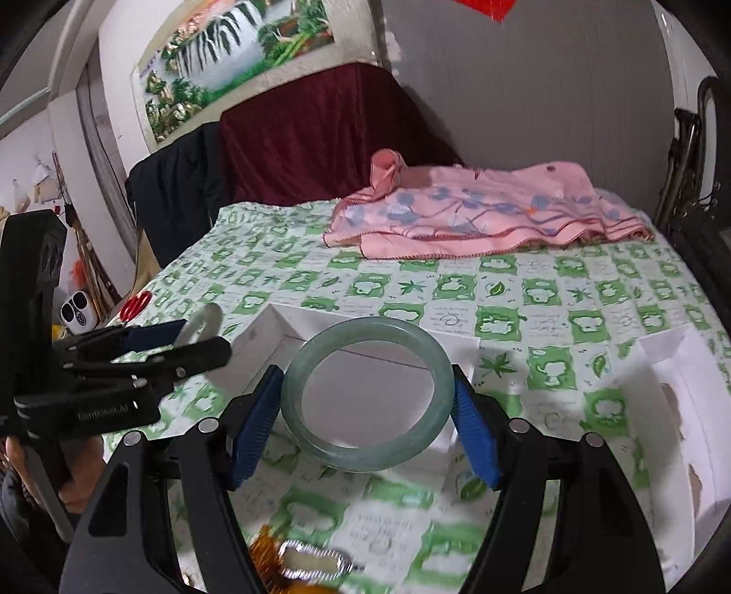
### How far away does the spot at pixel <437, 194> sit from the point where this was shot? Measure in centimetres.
The distance from the camera to the spot at pixel <437, 194> is 44 cm.

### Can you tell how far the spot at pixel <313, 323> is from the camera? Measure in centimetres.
The spot at pixel <313, 323> sits 24 cm from the camera.

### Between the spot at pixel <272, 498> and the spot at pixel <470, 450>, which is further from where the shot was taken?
Of the spot at pixel <470, 450> and the spot at pixel <272, 498>, the one with the larger depth is the spot at pixel <272, 498>.

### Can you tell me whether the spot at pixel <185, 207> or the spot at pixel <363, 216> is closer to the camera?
Between the spot at pixel <363, 216> and the spot at pixel <185, 207>, the nearer to the camera turns out to be the spot at pixel <363, 216>.

